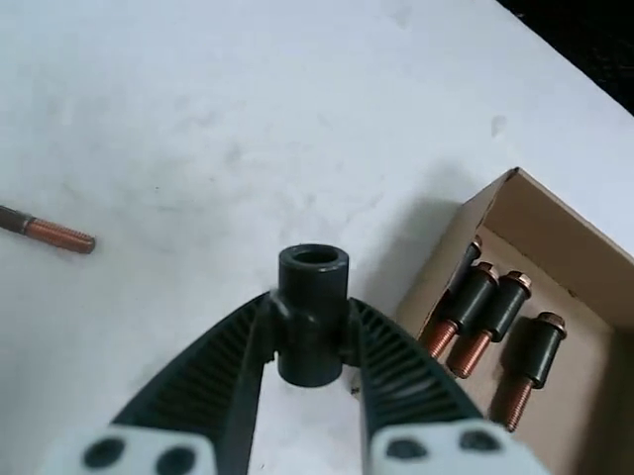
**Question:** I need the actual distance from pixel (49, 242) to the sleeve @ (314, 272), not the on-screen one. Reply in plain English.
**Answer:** Pixel (49, 242) and the sleeve @ (314, 272) sit about 14.5 centimeters from each other.

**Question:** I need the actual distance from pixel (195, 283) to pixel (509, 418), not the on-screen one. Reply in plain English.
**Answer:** Pixel (195, 283) and pixel (509, 418) sit about 17.3 centimeters from each other.

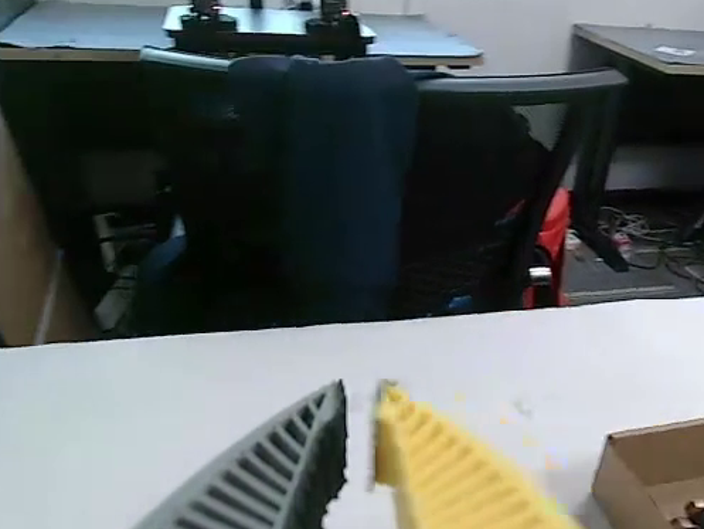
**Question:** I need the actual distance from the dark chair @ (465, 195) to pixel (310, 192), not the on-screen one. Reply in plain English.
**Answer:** The dark chair @ (465, 195) and pixel (310, 192) sit about 21.9 centimeters from each other.

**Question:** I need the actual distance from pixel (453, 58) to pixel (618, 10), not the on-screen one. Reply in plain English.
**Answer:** Pixel (453, 58) and pixel (618, 10) sit about 82.4 centimeters from each other.

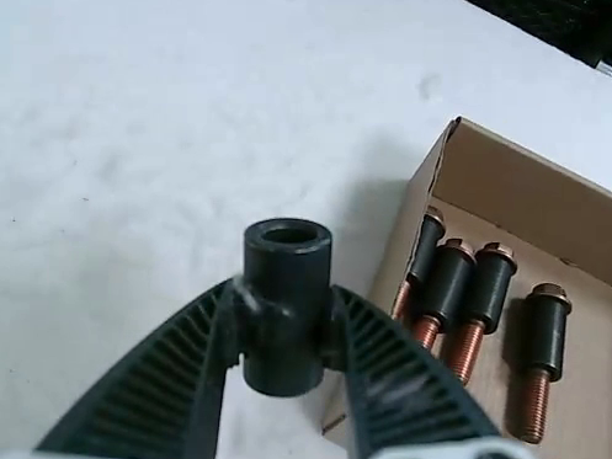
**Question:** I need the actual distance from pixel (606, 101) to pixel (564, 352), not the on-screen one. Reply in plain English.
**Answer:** Pixel (606, 101) and pixel (564, 352) sit about 21.1 centimeters from each other.

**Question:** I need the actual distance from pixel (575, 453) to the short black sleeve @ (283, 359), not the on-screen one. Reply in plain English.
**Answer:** Pixel (575, 453) and the short black sleeve @ (283, 359) sit about 16.3 centimeters from each other.

